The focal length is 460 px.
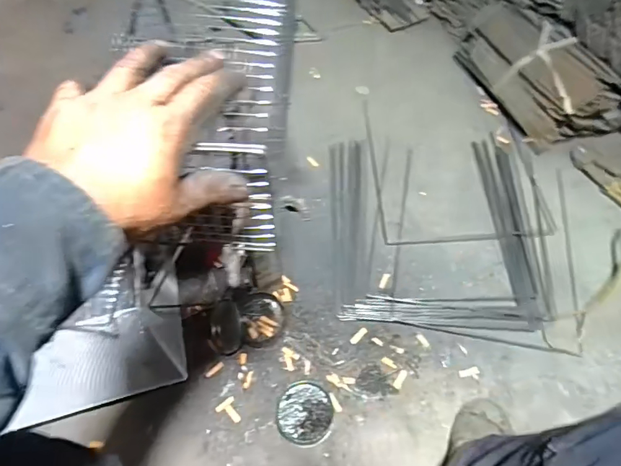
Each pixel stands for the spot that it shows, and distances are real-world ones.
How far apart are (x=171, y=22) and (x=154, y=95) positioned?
1.065 feet

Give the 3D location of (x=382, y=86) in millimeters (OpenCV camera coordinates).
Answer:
(181, -371, 1155)

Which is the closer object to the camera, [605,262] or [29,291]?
[29,291]

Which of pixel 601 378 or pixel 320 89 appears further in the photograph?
pixel 320 89

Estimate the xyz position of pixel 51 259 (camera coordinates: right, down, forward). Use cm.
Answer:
(-11.8, 1.2, 20.9)

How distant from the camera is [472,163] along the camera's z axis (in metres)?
1.038

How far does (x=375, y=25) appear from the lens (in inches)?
48.43

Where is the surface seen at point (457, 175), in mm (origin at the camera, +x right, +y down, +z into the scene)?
(328, -130, 1023)

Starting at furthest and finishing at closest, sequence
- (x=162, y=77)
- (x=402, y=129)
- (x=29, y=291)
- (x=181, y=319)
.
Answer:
(x=402, y=129)
(x=181, y=319)
(x=162, y=77)
(x=29, y=291)

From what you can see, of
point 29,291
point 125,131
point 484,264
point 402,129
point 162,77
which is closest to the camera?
point 29,291

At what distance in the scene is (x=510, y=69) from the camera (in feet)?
3.361

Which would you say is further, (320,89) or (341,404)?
(320,89)

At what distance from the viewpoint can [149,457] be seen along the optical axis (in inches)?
29.40

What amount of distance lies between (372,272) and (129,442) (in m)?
0.527

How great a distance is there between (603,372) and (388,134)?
2.135ft

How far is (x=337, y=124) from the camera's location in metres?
1.122

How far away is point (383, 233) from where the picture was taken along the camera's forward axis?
95.8cm

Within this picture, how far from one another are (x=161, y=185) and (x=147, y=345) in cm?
50.6

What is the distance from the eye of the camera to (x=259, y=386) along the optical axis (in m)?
0.808

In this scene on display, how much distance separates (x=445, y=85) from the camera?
45.27 inches

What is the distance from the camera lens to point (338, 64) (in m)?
1.189

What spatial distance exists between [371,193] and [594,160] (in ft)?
1.658

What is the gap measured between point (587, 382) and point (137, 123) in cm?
86.8
